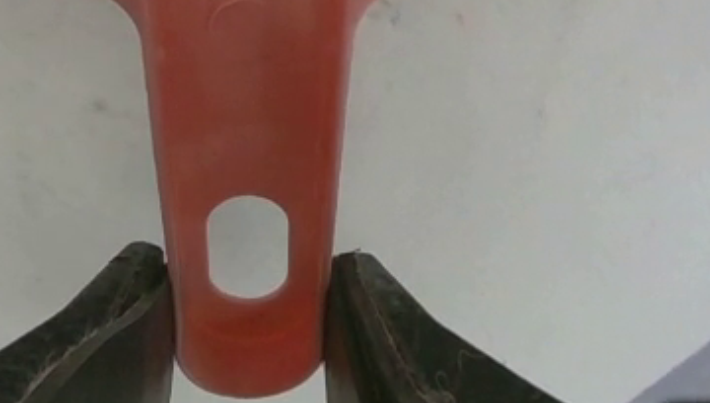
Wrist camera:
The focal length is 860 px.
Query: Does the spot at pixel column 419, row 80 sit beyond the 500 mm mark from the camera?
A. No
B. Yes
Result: A
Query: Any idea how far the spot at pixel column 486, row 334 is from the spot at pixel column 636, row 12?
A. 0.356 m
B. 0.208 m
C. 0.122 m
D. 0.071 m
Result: C
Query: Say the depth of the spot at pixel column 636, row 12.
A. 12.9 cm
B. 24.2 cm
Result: B
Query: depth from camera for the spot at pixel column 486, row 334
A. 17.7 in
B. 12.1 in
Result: B
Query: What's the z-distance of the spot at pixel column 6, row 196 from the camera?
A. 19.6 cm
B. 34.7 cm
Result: A
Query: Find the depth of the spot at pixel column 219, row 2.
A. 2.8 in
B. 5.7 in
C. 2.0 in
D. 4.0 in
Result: D
